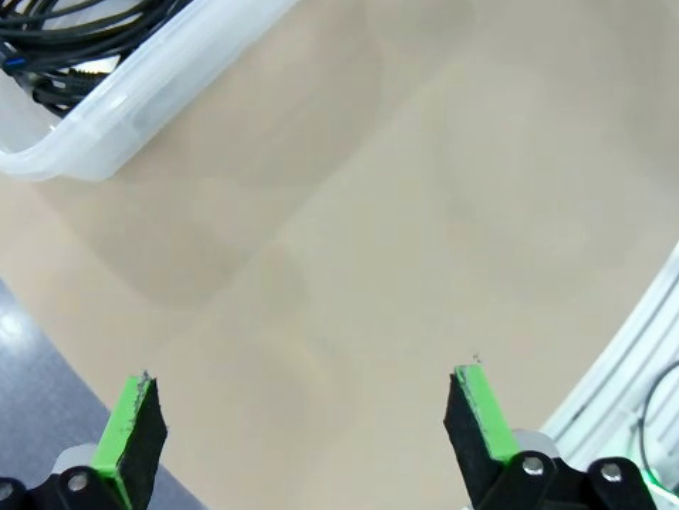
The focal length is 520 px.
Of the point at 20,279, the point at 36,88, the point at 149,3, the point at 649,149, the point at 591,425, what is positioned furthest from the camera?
the point at 591,425

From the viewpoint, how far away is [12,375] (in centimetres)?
115.4

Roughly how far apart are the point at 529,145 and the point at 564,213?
5.6cm

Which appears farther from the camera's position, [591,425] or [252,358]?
[591,425]

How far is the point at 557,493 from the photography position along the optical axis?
3.63 inches

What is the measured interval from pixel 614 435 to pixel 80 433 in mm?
1202

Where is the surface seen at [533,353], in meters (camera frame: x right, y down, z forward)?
(0.138, 0.069, 0.344)

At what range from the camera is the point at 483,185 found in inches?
13.88

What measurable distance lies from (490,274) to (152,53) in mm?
256

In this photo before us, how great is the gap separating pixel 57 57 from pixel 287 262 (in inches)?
7.66

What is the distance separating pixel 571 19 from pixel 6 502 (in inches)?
18.31

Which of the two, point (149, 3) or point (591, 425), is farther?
point (591, 425)

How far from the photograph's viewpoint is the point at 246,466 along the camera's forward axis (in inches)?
12.77

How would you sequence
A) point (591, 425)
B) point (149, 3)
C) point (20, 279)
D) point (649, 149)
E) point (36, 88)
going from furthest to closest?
point (591, 425)
point (649, 149)
point (20, 279)
point (36, 88)
point (149, 3)

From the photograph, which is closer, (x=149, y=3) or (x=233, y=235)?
(x=149, y=3)

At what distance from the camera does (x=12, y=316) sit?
116.9cm

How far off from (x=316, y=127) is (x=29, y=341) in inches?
46.60

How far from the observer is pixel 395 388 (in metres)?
0.336

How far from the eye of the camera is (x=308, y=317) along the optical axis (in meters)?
0.336

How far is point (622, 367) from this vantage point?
50.2cm

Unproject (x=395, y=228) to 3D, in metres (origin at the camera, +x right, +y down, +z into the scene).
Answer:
(0.038, -0.018, 0.346)

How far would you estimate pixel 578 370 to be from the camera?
1.134 ft

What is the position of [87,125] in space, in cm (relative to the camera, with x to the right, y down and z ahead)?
(-12.5, -6.5, 23.0)
